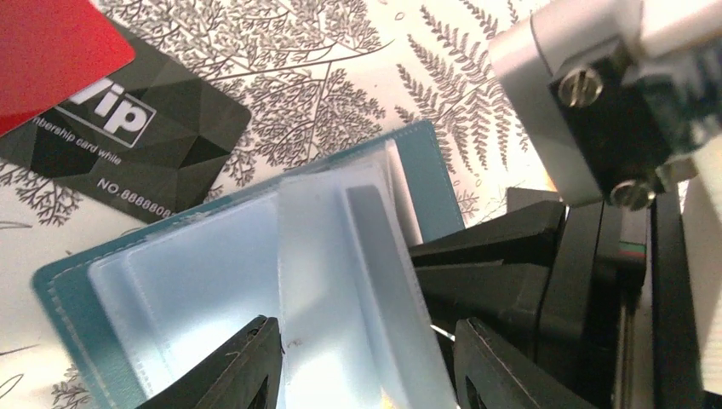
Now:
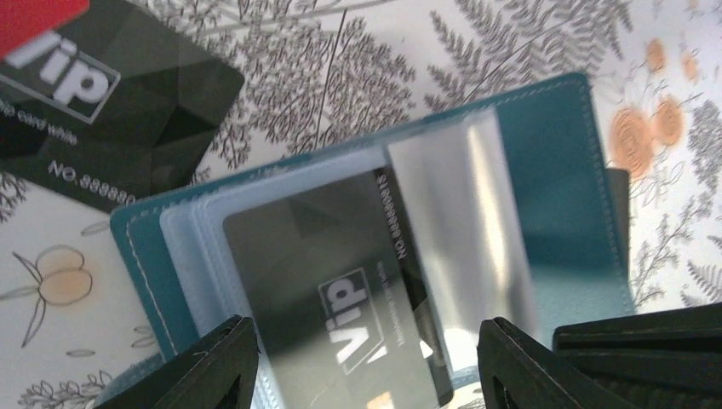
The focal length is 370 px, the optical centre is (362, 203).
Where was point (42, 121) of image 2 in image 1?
[94, 146]
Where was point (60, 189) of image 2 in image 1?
[106, 200]
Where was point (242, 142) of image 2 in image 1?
[248, 165]
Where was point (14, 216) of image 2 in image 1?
[68, 220]
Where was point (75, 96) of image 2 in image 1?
[120, 127]
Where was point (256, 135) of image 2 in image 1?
[259, 159]
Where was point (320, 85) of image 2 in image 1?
[310, 121]
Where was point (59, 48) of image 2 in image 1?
[110, 90]
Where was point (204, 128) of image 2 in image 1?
[219, 153]
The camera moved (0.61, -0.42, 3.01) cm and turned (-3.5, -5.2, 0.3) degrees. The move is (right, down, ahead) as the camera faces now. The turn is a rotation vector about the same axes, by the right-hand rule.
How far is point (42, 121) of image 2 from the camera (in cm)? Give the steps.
In image 1: (94, 146)
Lens distortion: small
Without the rotation = (94, 146) rotated by (3.5, 5.2, -0.3) degrees = (139, 128)
Parallax in x = 139 - 42 = 97 px
Pixels from centre = 139 - 362 = -223 px
Depth = (focal length * move right - pixels from centre * move ahead) / parallax = (370 * 0.61 - (-223) * 3.01) / 97 = (225.7 - (-671.23)) / 97 = 896.93 / 97 = 9.2 cm
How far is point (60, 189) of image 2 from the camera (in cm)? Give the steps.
In image 1: (106, 200)
Lens distortion: small
Without the rotation = (106, 200) rotated by (3.5, 5.2, -0.3) degrees = (152, 179)
Parallax in x = 152 - 60 = 92 px
Pixels from centre = 152 - 362 = -210 px
Depth = (focal length * move right - pixels from centre * move ahead) / parallax = (370 * 0.61 - (-210) * 3.01) / 92 = (225.7 - (-632.1)) / 92 = 857.8 / 92 = 9.3 cm
